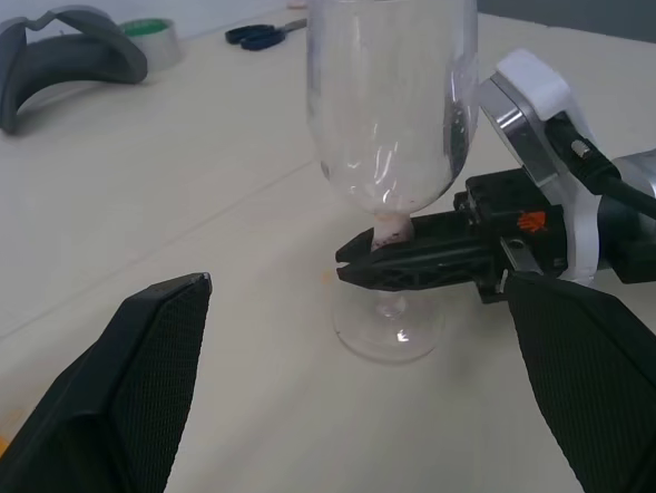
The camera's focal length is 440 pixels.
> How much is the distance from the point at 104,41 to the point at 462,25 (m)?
about 0.502 m
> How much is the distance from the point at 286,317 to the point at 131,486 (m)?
about 0.197 m
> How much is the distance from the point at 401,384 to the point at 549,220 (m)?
about 0.105 m
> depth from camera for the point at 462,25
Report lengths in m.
about 0.144 m
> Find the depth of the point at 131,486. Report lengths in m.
about 0.062 m
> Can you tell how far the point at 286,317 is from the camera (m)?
about 0.259 m
